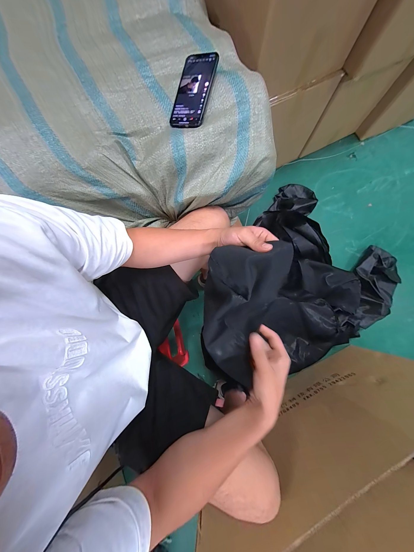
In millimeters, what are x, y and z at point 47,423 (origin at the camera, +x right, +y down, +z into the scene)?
(-208, 192, 239)

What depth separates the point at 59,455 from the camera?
220 millimetres

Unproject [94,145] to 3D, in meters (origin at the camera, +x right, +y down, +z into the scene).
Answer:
(-0.248, -0.286, 0.403)

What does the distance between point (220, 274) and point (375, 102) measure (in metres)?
1.283

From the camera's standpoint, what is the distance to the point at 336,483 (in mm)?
346

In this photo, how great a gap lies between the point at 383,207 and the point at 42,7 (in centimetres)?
149.2

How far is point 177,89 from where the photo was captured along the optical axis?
0.401 meters

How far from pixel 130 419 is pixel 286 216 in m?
0.944

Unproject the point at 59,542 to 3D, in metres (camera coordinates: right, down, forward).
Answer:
(-0.164, 0.296, 0.203)

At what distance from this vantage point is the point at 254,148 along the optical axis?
401mm

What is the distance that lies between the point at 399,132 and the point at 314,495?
173.3 cm

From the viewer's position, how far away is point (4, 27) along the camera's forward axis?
42.4cm

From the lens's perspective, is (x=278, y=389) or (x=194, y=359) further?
(x=194, y=359)

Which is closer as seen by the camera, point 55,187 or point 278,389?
point 278,389

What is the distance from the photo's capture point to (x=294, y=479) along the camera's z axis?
388 mm

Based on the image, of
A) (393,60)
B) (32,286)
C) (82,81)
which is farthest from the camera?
(393,60)

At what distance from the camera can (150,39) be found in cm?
40.3

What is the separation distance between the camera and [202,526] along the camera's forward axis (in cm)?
43.3

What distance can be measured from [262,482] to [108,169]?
0.707 m

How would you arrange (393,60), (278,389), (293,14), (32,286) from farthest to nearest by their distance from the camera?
1. (393,60)
2. (293,14)
3. (278,389)
4. (32,286)

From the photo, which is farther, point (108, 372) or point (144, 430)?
point (144, 430)

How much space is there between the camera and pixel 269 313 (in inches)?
26.97

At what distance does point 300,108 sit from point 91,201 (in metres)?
0.882
